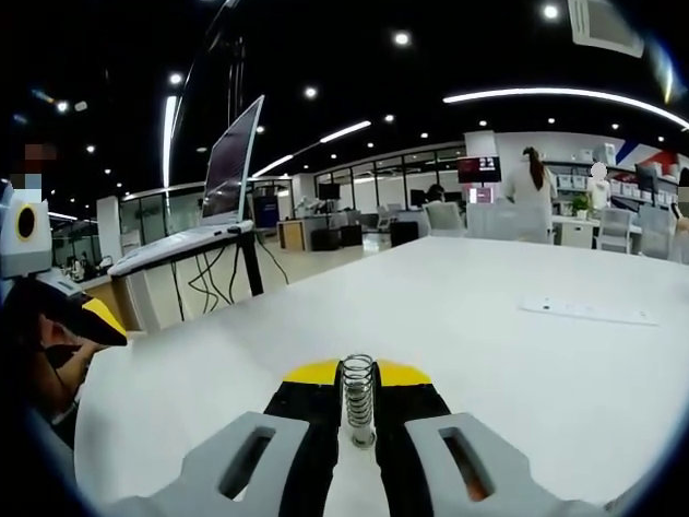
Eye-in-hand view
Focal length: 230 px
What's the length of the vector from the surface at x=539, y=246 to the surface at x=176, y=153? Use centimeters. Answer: approx. 587.4 cm
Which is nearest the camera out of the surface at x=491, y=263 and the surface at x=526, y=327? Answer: the surface at x=526, y=327
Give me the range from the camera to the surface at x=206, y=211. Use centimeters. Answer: approx. 52.2 cm
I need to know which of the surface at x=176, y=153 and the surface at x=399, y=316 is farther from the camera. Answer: the surface at x=176, y=153
